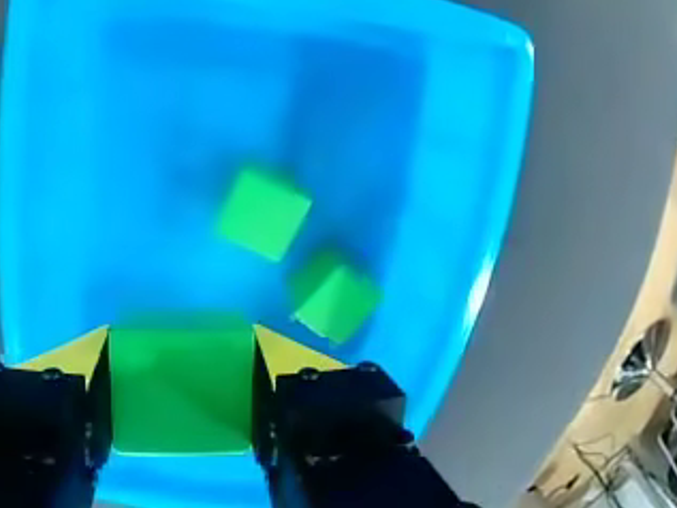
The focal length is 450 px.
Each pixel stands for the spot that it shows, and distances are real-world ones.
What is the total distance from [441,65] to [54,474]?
0.192 meters

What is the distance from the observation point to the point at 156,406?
0.100 metres

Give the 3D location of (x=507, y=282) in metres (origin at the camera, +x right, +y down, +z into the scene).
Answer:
(0.101, 0.020, 0.256)

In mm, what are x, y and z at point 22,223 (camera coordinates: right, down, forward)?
(-105, -7, 125)

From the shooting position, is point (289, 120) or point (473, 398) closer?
point (289, 120)

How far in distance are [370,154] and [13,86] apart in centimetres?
14.9

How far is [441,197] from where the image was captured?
0.185m

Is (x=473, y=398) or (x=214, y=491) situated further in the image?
(x=473, y=398)

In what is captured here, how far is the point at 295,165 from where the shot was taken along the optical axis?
0.645ft

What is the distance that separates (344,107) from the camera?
191mm

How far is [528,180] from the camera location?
0.767 ft

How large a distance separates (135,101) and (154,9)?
0.136 ft

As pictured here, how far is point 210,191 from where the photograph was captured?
0.635 ft

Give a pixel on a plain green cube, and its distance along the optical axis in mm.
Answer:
(180,387), 102 mm

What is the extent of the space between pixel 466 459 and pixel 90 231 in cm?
30.6

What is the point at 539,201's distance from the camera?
24.1cm

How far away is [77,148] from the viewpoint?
16.6 cm

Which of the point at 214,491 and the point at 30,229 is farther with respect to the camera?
the point at 214,491
